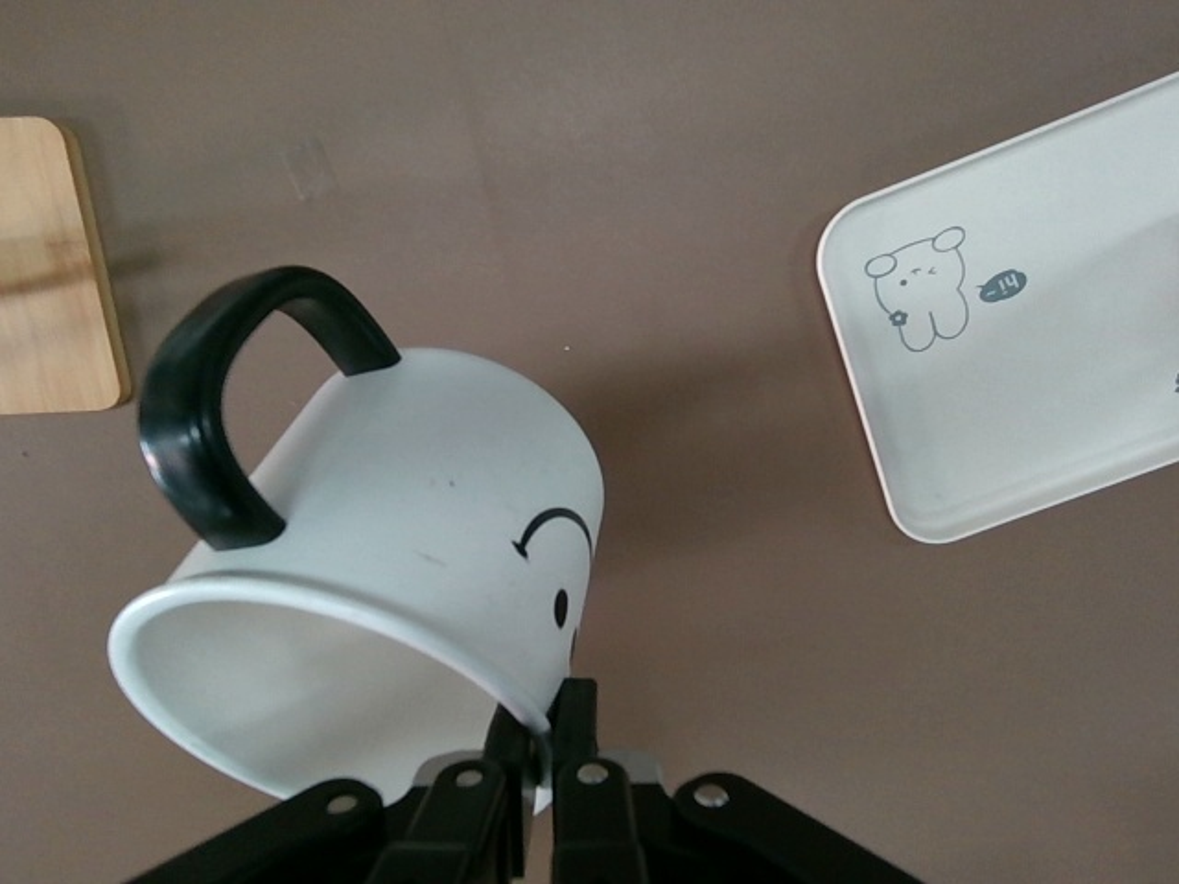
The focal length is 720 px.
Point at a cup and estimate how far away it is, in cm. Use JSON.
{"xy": [415, 535], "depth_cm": 13.4}
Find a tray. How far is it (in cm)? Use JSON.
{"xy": [1032, 352], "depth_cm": 42.5}
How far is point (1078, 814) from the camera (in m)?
0.509
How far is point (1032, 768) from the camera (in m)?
0.498
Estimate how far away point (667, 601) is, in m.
0.463
